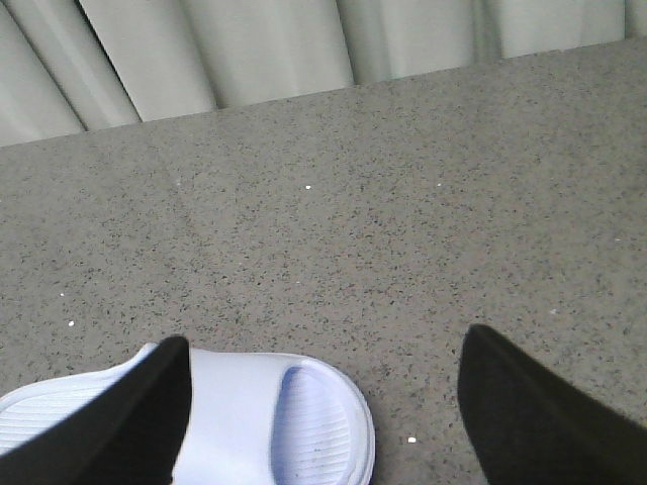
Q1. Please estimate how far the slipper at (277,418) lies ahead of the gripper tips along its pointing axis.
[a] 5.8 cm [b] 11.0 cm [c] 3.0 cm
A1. b

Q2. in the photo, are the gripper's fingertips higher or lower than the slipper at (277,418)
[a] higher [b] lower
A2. a

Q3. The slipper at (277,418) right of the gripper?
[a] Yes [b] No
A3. b

